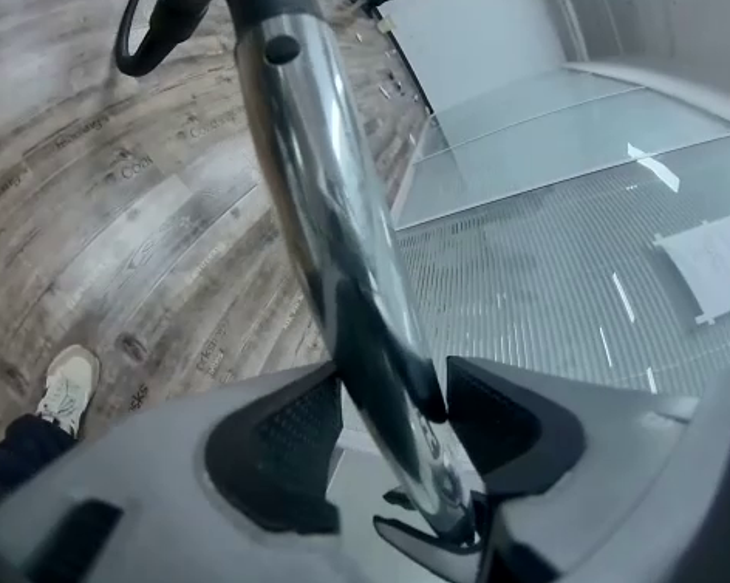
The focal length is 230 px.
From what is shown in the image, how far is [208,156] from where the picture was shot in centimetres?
63.1

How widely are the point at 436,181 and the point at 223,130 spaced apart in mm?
1425

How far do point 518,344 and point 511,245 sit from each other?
0.438 m

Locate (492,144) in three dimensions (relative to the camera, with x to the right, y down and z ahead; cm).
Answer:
(100.2, -114.2, 144.9)

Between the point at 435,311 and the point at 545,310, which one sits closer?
the point at 545,310

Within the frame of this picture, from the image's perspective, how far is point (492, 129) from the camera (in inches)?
63.93

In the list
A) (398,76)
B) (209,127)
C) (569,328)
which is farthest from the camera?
(398,76)

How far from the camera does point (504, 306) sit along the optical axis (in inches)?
28.84

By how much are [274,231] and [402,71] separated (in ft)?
12.429

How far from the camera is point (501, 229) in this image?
3.046ft

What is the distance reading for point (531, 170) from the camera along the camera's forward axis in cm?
101.2

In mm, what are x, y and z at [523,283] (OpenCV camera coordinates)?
(563, -12, 730)

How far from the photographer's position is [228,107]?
0.673 m

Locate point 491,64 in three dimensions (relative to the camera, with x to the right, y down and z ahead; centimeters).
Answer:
(196.5, -357.7, 232.6)

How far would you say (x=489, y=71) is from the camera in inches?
95.75

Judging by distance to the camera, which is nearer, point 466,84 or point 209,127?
point 209,127

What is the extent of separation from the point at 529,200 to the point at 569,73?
3.036 meters

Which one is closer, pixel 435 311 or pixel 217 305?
pixel 217 305

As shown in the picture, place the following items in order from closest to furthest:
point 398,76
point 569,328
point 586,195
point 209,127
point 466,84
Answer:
point 569,328, point 209,127, point 586,195, point 398,76, point 466,84

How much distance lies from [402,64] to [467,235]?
3.885 meters

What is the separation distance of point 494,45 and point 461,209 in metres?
3.710

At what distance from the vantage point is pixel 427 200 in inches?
58.00

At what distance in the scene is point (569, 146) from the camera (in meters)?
0.920
